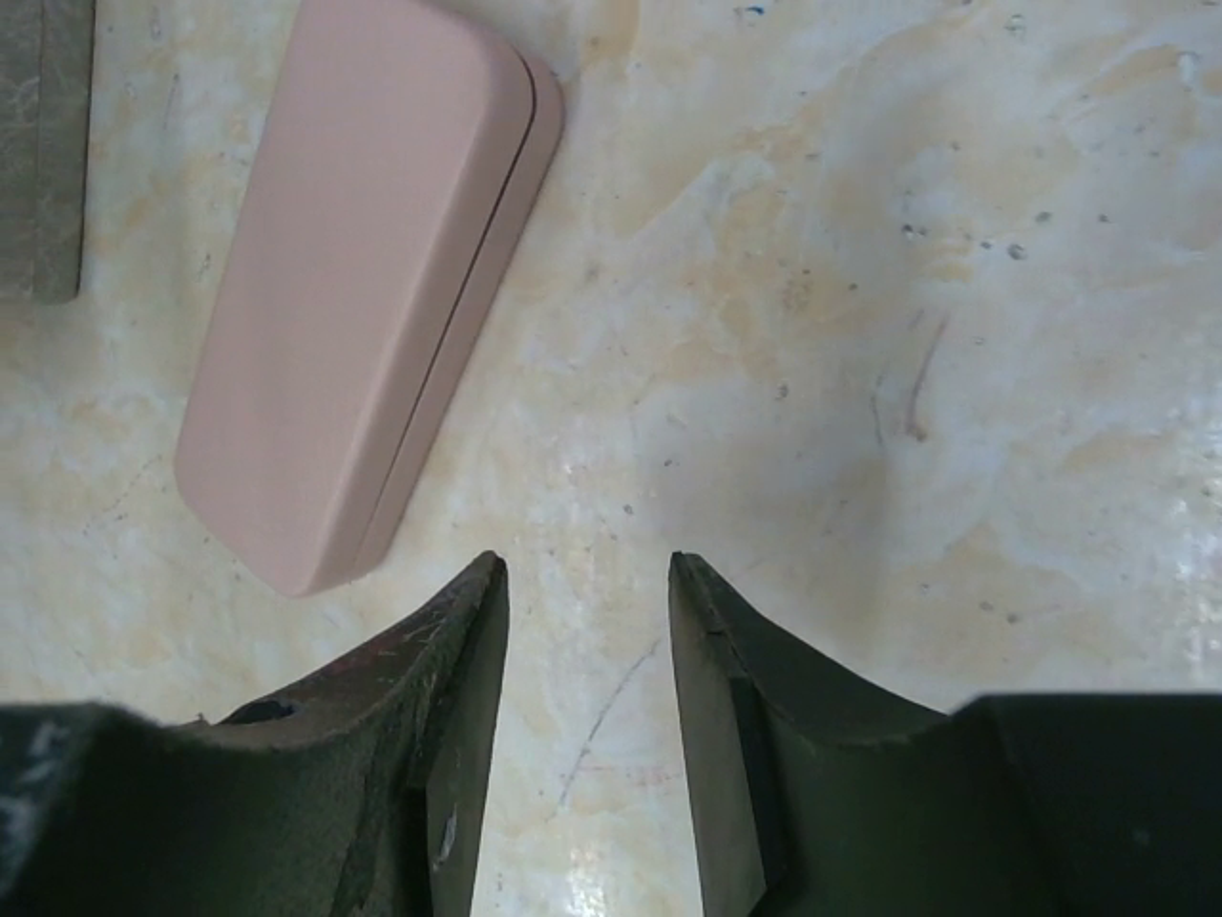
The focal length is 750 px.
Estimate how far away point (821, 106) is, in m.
0.16
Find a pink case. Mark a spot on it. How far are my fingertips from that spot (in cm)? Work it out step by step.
Where the fingertips would meet: pixel (592, 566), depth: about 14.9 cm
Pink case: pixel (413, 128), depth: about 17.2 cm
Ahead = object depth - fingertip depth = 17.2 - 14.9 = 2.3 cm
Right of the fingertips: about -4.2 cm
Down from the fingertips: about -9.8 cm
Distance = sqrt(ahead^2 + right^2 + down^2) = sqrt(2.3^2 + (-4.2)^2 + (-9.8)^2) = 10.9 cm
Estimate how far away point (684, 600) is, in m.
0.12
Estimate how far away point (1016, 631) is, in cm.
15.8
